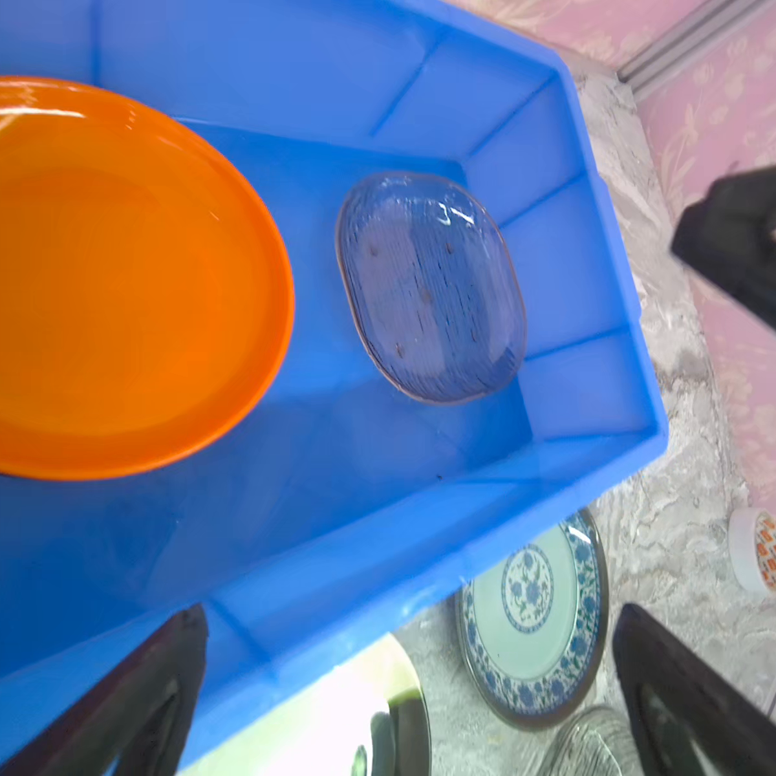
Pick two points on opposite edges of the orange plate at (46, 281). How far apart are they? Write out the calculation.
True size ≈ 13.9 cm
Edge pixels: (43, 79), (43, 478)
Size in the image = 478 - 79 = 399 px
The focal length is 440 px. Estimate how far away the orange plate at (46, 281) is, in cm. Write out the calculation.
Distance = focal length · true size / size in the image = 440 · 13.9 / 399 = 15.3 cm
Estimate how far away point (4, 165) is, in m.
0.164
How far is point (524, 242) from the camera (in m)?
0.314
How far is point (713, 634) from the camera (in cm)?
44.7
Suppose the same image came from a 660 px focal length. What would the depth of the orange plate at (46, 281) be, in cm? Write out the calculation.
Distance = focal length · true size / size in the image = 660 · 13.9 / 399 = 23.0 cm
